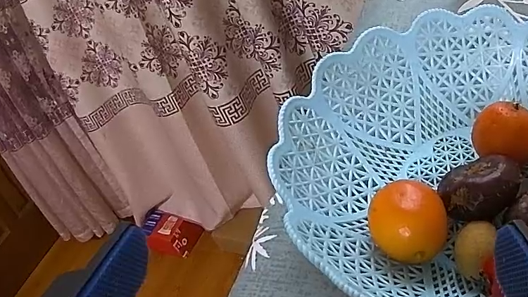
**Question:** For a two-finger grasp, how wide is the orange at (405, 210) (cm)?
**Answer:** 3.7 cm wide.

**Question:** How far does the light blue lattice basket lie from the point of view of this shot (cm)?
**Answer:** That's 27.1 cm.

